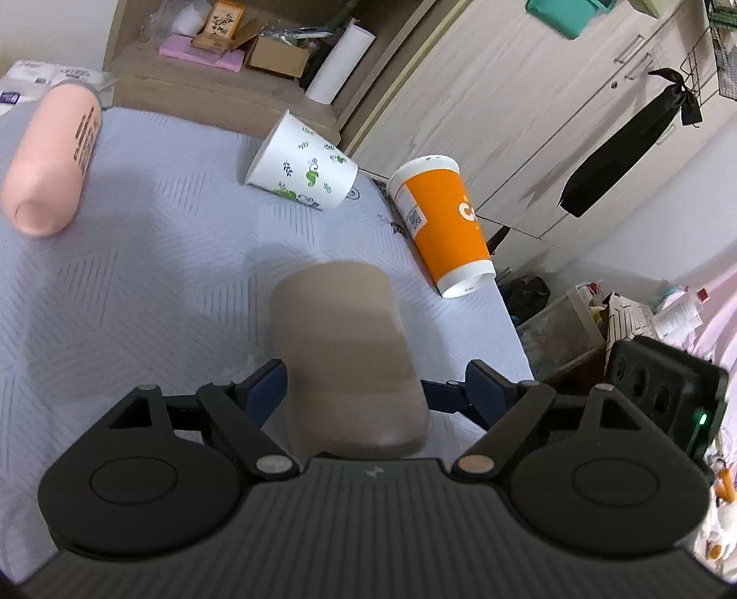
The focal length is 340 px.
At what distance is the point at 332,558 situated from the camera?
0.04 meters

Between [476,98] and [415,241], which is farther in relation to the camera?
[476,98]

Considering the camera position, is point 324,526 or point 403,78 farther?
point 403,78

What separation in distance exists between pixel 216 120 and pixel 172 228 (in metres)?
0.42

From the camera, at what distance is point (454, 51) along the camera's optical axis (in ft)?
1.54

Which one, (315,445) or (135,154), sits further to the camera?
(135,154)

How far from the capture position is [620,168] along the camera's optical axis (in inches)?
24.28

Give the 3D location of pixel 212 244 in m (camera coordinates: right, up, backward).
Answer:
(-0.114, 0.029, -0.226)

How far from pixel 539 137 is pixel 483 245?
52.6 cm

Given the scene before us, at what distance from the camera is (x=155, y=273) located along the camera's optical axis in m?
0.19

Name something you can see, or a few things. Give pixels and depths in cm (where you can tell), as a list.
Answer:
- tan-brown cup [343,355]: 14.3 cm
- white leaf-print cup [302,164]: 25.7 cm
- orange cup [442,226]: 32.5 cm
- pink bottle [51,159]
- wooden shelf [223,83]: 49.9 cm
- pale blue mat [138,277]: 18.0 cm

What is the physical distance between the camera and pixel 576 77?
0.53 m

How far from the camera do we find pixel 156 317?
0.18 metres

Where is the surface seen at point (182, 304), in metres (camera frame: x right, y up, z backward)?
(-0.118, -0.012, -0.191)

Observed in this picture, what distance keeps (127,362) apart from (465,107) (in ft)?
2.13

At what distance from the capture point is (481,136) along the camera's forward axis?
0.65 m

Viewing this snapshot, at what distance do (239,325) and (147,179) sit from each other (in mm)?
142

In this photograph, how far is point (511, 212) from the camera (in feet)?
2.96
